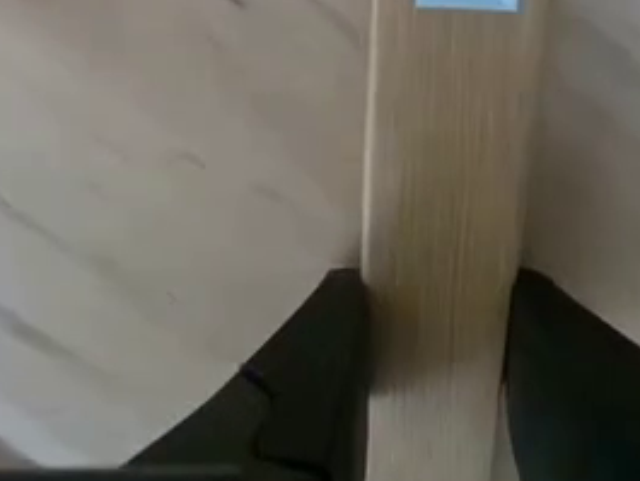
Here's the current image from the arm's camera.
**Depth to the light wooden spatula at (448, 180), please. Tell me briefly.**
Its depth is about 8.1 cm.

**Is the separation between the point at (158, 177) and the camera under 10 cm?**
Yes

**Please tell me the depth of the point at (631, 378) as seen from the camera. Tell me briefly.**
Depth: 7.4 cm.

**How much distance separates the camera from the point at (476, 68)? Tell me briefly.**
7.6 cm, roughly.

**Report the point-to-point distance between the point at (153, 361) and the light wooden spatula at (448, 180). Tell me briefly.**
It's about 3.8 cm.

**What distance is the point at (146, 8) from the camera at? Tell me briefly.**
Close to 8.0 cm.

